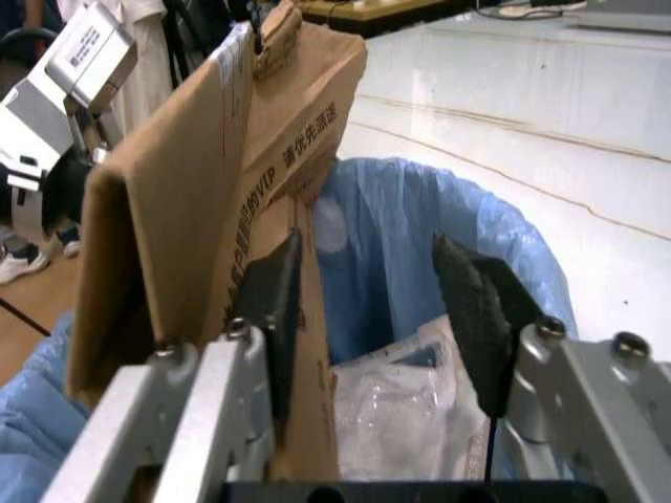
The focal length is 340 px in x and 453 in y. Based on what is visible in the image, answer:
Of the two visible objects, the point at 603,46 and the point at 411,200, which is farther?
the point at 603,46

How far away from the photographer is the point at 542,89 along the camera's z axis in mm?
418

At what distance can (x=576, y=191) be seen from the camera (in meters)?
0.260

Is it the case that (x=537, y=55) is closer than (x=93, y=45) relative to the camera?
No

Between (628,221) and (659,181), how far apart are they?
0.057m

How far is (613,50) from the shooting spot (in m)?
0.476

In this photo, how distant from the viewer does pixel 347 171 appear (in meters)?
0.223

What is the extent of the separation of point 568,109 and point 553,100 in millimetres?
30

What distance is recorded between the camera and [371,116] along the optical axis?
1.455ft

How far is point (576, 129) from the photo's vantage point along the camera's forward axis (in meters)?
0.330

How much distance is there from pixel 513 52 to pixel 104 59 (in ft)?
1.912

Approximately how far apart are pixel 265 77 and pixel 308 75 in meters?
0.026

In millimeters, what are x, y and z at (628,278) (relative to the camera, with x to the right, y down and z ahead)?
(171, 10, 193)

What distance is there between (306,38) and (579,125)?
297 mm

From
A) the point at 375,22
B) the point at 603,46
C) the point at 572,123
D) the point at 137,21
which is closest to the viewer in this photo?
the point at 572,123

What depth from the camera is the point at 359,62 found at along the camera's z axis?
0.208 meters

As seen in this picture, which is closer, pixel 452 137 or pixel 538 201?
pixel 538 201

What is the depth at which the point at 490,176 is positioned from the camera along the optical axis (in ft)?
0.971

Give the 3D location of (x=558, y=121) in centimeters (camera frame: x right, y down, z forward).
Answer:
(23.7, -10.5, 35.1)

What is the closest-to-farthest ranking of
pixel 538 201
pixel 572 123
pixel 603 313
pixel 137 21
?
pixel 603 313 < pixel 538 201 < pixel 572 123 < pixel 137 21

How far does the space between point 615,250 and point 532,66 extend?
35.8cm

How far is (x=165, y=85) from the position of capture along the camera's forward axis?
1.138 m

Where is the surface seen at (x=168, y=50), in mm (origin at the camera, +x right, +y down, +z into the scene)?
(-549, -516, 1140)
